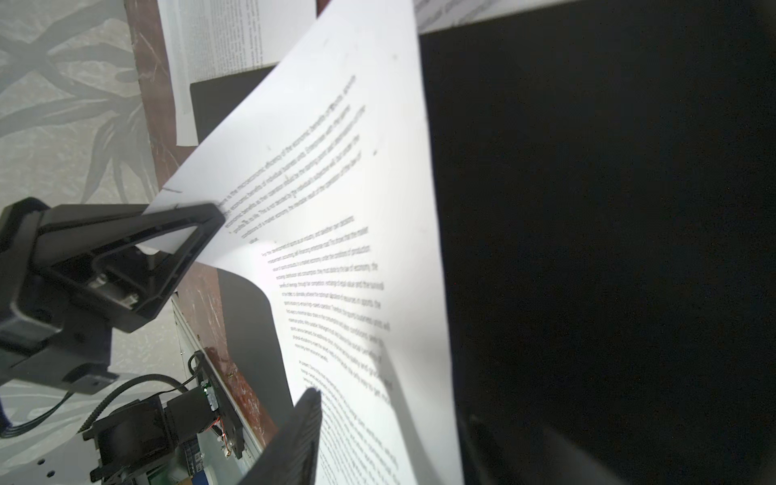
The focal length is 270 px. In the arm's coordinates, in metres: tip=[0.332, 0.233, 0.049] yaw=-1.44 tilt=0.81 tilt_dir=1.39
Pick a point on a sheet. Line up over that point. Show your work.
Sheet: at (311, 167)
Where the gripper would land: (404, 376)
Gap right in the picture: about -0.053 m
Gap up in the picture: about 0.074 m
Picture right, in the arm's axes = (cos(yaw), sin(yaw)) = (cos(-1.44), sin(-1.44)) = (0.130, -0.991)
Picture up, in the arm's axes = (-sin(yaw), cos(yaw)) = (0.991, 0.130)
Move = gap right * picture right + gap up * picture up = -0.053 * (0.130, -0.991) + 0.074 * (0.991, 0.130) = (0.066, 0.062) m
Target = tip + move = (0.332, 0.233) + (0.066, 0.062) = (0.398, 0.295) m
Length of the move = sqrt(0.066^2 + 0.062^2) = 0.091 m
Lined up before moving (within 0.02 m)? 0.091 >= 0.02, so no
